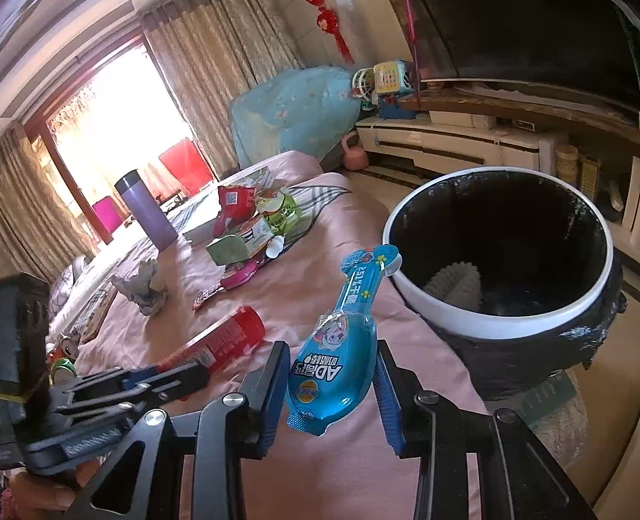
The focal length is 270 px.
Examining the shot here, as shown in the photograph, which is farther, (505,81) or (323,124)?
(323,124)

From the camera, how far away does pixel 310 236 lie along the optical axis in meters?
0.318

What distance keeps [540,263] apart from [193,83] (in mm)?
2598

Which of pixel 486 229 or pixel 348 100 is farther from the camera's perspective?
pixel 348 100

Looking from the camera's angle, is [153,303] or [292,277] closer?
[292,277]

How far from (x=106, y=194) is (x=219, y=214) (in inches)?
150.10

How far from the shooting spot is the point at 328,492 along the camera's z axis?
0.109 metres

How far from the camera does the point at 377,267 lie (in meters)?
0.141

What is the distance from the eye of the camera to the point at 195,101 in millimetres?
1901

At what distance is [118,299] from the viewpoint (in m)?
0.470

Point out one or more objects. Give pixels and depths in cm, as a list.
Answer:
- red tube [230,339]: 19.9 cm
- purple flask [146,210]: 50.5 cm
- black-lined bin [489,324]: 12.8 cm
- blue pouch [338,363]: 10.1 cm
- pink-covered desk [322,482]: 11.5 cm

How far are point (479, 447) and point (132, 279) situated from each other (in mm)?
412

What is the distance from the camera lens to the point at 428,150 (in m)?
1.156

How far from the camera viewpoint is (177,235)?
1.878ft

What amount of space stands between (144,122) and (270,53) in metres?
1.823

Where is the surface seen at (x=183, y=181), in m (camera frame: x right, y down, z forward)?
(-1.871, -1.101, 3.286)

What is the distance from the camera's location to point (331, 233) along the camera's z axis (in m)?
0.295

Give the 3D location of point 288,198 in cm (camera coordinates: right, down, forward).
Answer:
(-4.4, -8.6, 36.8)
